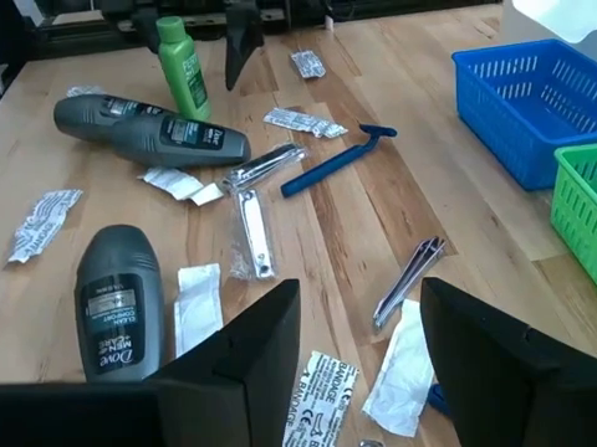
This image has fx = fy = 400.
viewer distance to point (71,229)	0.321 metres
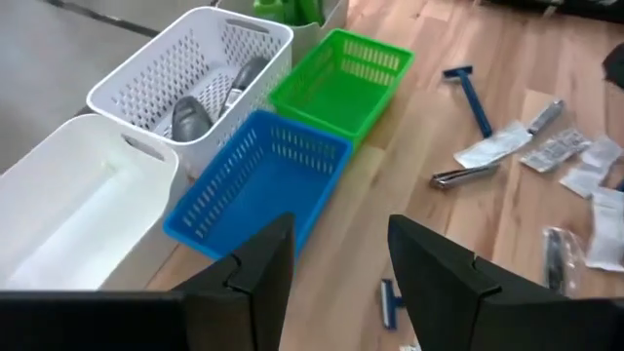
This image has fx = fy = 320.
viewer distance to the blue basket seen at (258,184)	0.342 metres
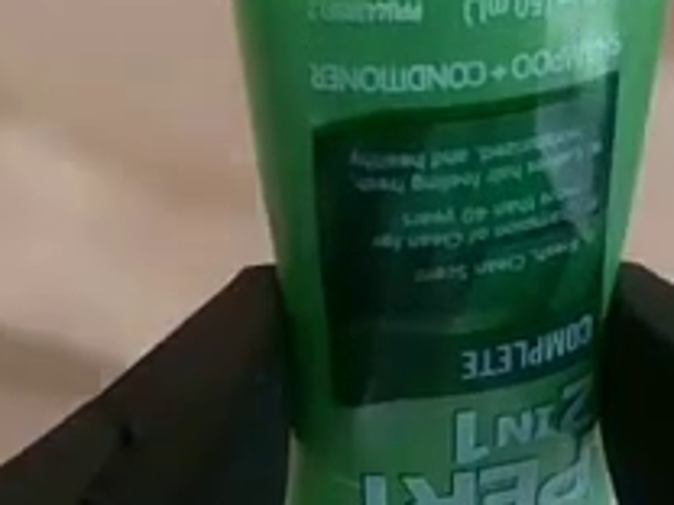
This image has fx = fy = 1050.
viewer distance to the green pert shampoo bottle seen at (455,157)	0.087 metres
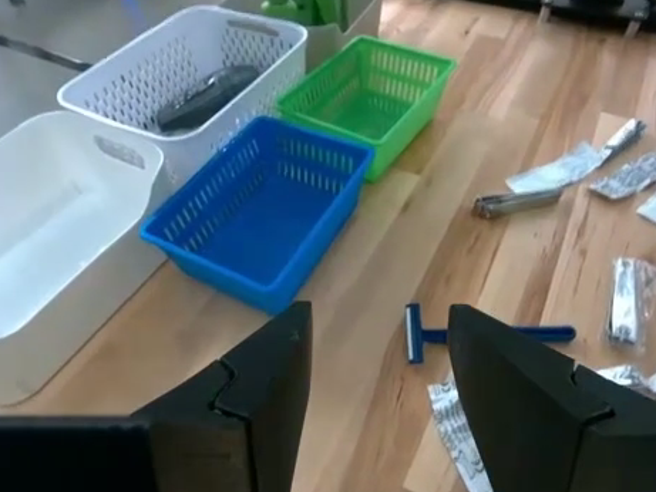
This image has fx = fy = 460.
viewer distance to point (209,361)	0.314 metres
